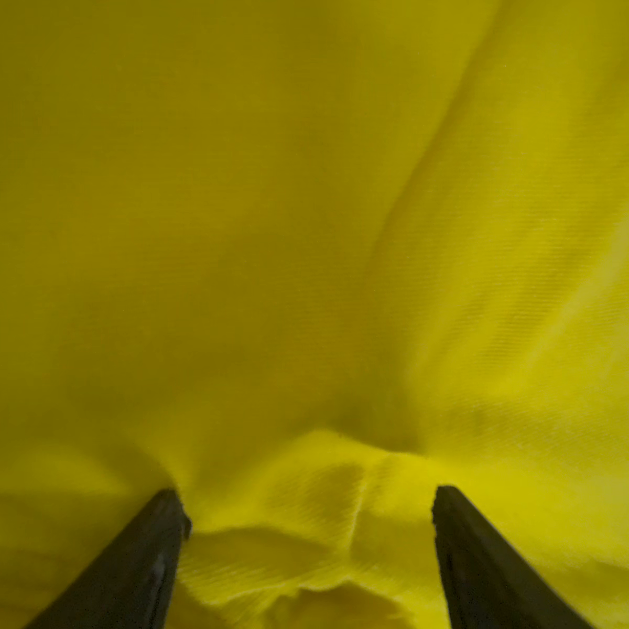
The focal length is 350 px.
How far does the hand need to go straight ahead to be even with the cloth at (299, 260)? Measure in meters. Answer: Still 0.019 metres.
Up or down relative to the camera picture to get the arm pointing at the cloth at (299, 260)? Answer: Up, in the image.
